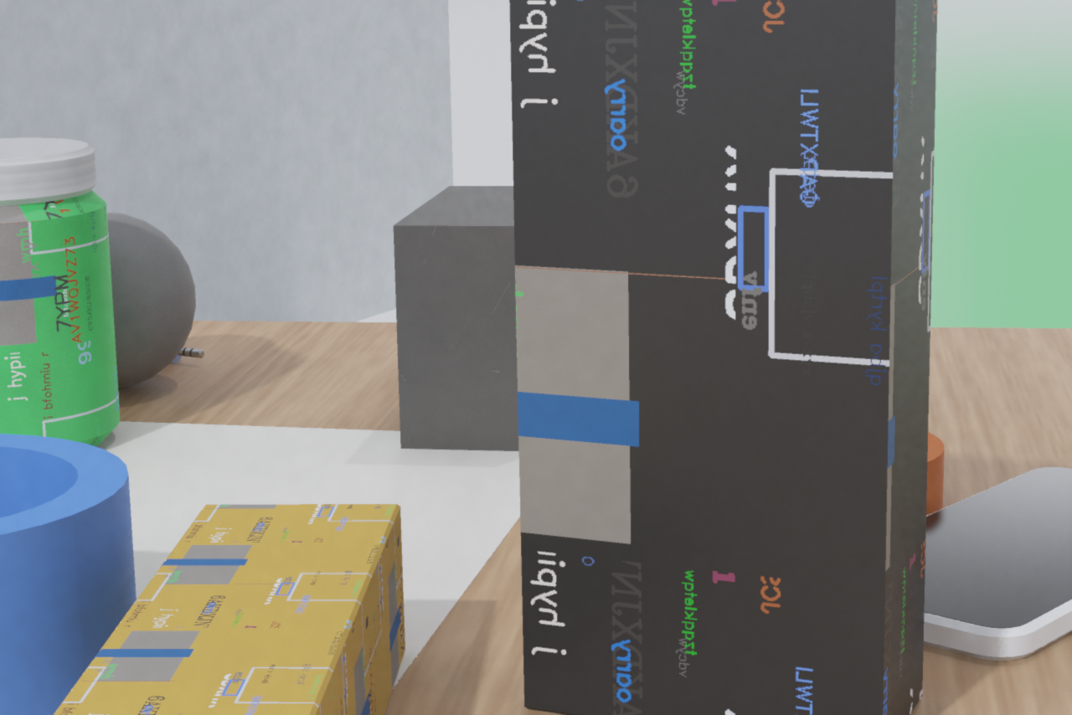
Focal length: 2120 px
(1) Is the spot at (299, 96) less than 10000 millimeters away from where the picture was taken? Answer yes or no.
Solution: Yes.
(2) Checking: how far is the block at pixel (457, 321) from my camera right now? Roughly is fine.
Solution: 697 millimeters.
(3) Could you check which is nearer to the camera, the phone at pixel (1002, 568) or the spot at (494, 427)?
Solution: The phone at pixel (1002, 568).
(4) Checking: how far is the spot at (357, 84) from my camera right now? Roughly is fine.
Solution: Somewhere near 5527 millimeters.
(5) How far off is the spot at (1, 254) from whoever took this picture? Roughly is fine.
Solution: The spot at (1, 254) sits about 677 millimeters away.
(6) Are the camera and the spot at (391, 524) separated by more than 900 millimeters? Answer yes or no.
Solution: No.
